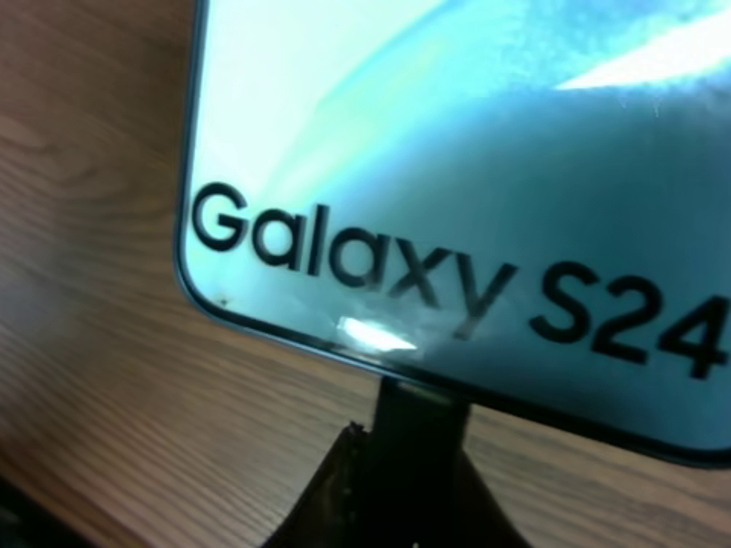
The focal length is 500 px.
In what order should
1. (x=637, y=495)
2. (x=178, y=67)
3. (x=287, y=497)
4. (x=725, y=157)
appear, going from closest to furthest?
(x=725, y=157)
(x=637, y=495)
(x=287, y=497)
(x=178, y=67)

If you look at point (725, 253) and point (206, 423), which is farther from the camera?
point (206, 423)

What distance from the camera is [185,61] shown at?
309mm

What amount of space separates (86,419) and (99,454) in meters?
0.023

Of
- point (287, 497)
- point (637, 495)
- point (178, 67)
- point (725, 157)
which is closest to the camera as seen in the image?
point (725, 157)

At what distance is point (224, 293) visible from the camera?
67 mm

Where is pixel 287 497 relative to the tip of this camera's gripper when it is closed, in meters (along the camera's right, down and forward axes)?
(-0.051, 0.088, 0.180)

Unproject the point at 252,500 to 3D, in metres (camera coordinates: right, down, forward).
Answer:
(-0.062, 0.126, 0.281)

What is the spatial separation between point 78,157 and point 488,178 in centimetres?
34.4

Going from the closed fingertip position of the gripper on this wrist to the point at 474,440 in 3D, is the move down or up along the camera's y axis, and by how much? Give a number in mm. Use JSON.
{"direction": "down", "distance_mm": 50}

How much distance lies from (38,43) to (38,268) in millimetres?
150

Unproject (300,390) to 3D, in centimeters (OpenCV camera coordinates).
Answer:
(-3.5, 6.4, 27.6)

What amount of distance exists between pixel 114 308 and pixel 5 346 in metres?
0.087

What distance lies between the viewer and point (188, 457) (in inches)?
11.57

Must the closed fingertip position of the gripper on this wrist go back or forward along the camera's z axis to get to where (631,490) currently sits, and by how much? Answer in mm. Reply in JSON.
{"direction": "forward", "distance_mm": 130}

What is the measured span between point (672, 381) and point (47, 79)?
401 millimetres

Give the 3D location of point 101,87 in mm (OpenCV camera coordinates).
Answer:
(-167, -118, 327)

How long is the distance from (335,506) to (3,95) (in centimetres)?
40.0

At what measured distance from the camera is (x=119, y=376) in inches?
12.23

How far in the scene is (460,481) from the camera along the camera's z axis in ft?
0.225

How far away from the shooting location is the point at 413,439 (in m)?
0.069

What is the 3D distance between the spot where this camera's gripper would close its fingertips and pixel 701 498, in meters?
0.203

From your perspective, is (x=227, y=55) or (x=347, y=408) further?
(x=347, y=408)

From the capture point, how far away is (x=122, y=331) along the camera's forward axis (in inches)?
12.27

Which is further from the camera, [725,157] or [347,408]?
[347,408]

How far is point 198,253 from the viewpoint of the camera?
6.7cm

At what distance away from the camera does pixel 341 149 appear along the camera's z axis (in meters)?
0.058
